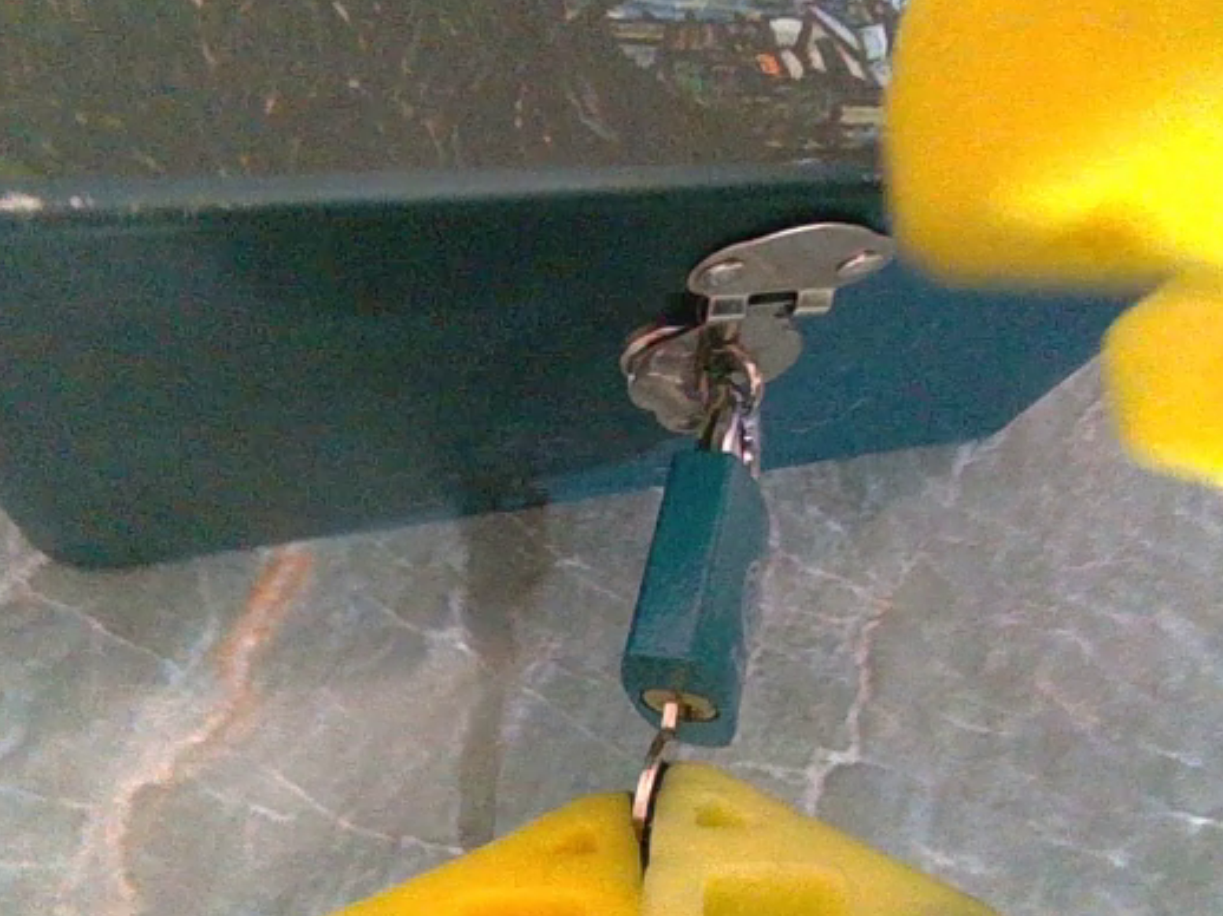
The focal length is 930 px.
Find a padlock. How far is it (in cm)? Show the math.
Pixel: (692, 584)
Endpoints: (677, 700), (736, 346)
Size in pixels = √((736 - 677)² + (700 - 346)²) = 359 px
Actual size ≈ 3.8 cm
Depth = focal length · actual size / size in pixels = 930 · 3.8 / 359 = 9.8 cm
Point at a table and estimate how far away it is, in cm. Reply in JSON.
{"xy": [1120, 737], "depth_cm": 15.5}
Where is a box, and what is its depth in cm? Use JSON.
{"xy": [246, 407], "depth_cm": 9.3}
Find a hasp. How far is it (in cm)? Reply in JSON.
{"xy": [770, 282], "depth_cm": 9.2}
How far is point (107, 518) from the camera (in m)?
0.108
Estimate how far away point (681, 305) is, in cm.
9.5
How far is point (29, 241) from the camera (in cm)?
6.4
